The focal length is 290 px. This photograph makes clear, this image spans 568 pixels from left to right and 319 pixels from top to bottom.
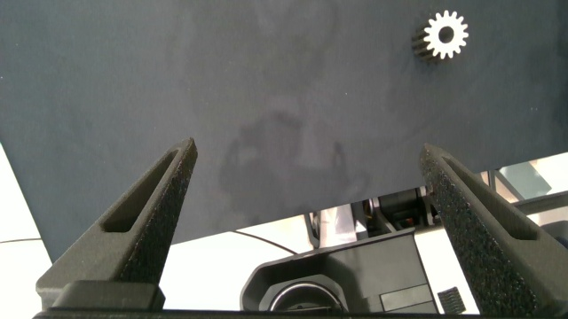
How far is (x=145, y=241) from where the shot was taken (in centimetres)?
7.7

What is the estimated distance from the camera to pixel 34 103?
0.921ft

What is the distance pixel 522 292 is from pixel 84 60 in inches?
13.73

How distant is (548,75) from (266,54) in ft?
0.971

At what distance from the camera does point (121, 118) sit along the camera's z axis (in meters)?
0.288

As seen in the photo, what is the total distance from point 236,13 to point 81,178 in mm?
230

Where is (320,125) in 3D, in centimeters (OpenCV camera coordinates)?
(3.8, -3.5, 30.0)

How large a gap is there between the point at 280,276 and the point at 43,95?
1.081ft

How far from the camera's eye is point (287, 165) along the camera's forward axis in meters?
0.306

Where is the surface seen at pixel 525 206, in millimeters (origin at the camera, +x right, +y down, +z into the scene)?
(334, 65, 393)

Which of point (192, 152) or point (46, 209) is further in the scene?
point (46, 209)

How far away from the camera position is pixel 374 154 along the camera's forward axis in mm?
308

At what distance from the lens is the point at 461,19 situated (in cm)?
26.4

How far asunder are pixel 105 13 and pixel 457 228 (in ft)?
1.075

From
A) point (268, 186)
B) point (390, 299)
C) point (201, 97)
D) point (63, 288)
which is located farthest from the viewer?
point (390, 299)

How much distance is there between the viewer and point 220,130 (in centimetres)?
29.6

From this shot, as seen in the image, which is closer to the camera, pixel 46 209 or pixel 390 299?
pixel 46 209

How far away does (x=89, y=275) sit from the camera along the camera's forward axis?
64 mm

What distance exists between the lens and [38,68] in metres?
0.275

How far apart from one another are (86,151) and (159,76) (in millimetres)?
108

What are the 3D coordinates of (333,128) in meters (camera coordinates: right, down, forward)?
(0.052, -0.031, 0.301)

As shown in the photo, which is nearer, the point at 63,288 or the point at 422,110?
the point at 63,288

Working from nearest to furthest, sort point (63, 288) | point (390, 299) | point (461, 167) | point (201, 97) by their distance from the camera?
1. point (63, 288)
2. point (461, 167)
3. point (201, 97)
4. point (390, 299)
